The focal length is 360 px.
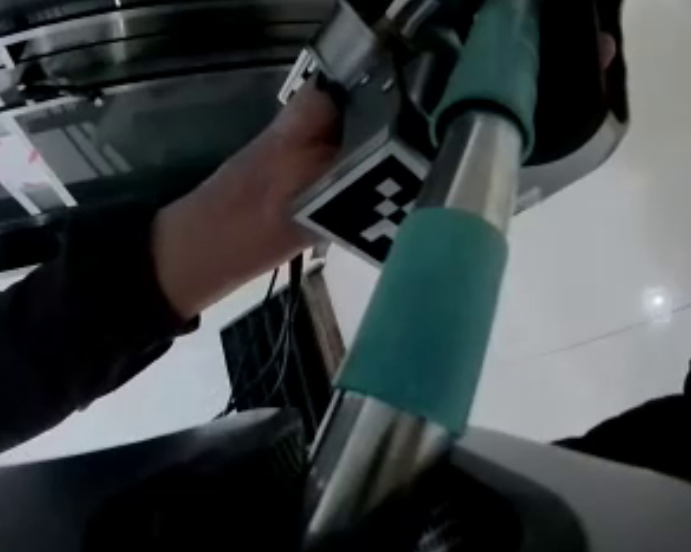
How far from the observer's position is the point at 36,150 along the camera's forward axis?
1009 millimetres

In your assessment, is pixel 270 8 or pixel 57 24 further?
pixel 270 8

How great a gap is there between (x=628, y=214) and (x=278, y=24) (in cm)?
107.8

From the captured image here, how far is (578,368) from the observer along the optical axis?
25.41 inches

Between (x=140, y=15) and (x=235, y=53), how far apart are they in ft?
1.087

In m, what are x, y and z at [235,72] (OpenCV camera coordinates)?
(-0.358, -0.658, 1.015)

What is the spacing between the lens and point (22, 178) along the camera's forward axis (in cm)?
110.0

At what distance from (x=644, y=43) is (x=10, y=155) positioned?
1.802 meters

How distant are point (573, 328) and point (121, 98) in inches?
55.58

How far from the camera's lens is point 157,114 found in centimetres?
109.9

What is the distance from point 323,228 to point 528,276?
2.289ft

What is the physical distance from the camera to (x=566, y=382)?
2.220 feet

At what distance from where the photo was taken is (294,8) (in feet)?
3.008

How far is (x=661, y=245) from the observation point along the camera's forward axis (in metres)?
0.453

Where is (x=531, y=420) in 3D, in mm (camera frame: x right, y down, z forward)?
(448, 356, 794)

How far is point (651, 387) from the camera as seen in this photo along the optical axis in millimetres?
501

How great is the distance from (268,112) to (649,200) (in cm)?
125.5

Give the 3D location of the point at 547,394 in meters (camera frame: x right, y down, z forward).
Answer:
(0.451, 0.271, 0.733)

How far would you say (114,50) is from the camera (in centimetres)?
82.0
